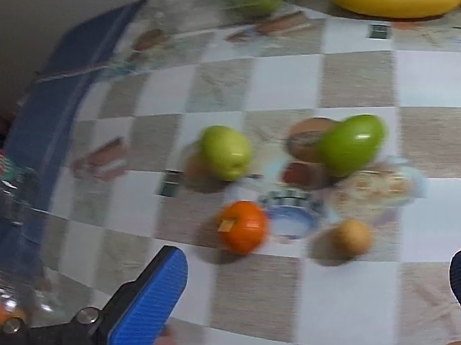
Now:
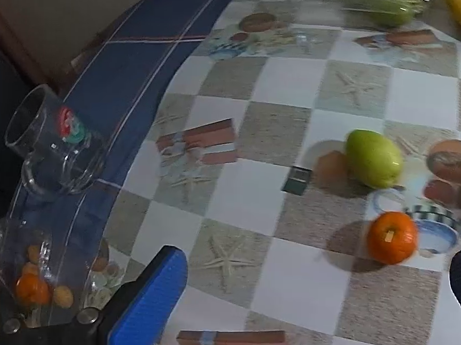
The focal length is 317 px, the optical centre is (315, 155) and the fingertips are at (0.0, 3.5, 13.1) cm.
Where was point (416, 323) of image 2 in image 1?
[281, 312]
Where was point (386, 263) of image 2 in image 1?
[240, 253]
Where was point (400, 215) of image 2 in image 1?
[247, 203]
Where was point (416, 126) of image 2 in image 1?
[274, 111]
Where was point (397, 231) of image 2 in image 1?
[237, 220]
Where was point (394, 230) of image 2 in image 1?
[234, 219]
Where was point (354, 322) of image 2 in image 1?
[221, 312]
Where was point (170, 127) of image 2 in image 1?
[79, 152]
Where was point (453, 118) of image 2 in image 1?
[313, 96]
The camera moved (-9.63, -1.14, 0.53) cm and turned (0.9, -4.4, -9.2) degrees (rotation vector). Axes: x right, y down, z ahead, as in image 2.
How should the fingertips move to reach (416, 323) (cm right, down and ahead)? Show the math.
Match in image 1: (281, 312)
Lens distortion: too large to triangulate
Estimated depth ≈ 19.1 cm
Right of the camera ≈ 7.1 cm
Down from the camera ≈ 11.8 cm
From the fingertips = (right, down, depth) - fingertips = (7.1, 11.8, 19.1) - (0.0, 3.5, 13.1) = (7.1, 8.3, 6.0) cm
Is that point where the fingertips would close? no
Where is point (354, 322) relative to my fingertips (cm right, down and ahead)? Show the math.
Match in image 1: (221, 312)
Lens distortion: too large to triangulate
Estimated depth ≈ 20.0 cm
Right of the camera ≈ 2.7 cm
Down from the camera ≈ 11.8 cm
From the fingertips = (right, down, depth) - fingertips = (2.7, 11.8, 20.0) - (0.0, 3.5, 13.1) = (2.7, 8.3, 6.9) cm
Is that point where the fingertips would close? no
